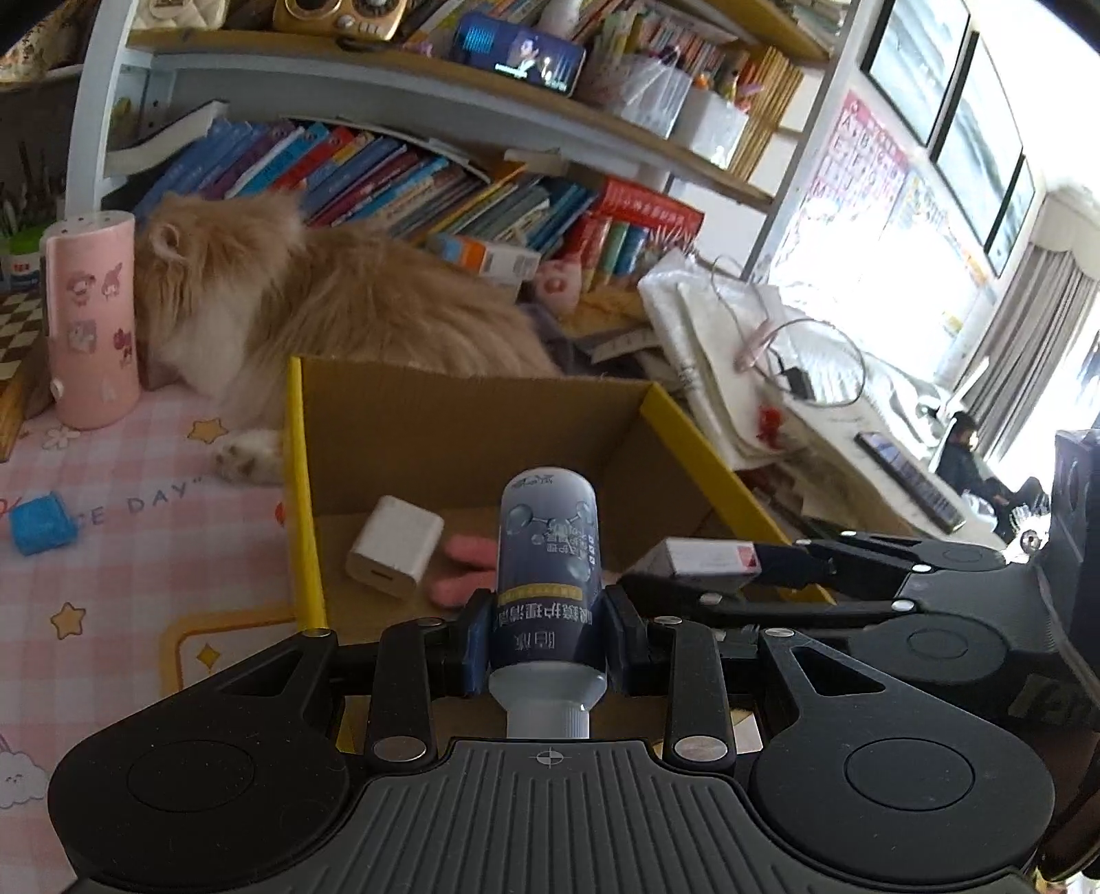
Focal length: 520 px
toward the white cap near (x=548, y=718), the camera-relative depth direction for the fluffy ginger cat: closer
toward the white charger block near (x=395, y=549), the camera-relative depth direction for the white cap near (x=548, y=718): farther
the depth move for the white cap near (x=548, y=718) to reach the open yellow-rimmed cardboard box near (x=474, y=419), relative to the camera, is farther
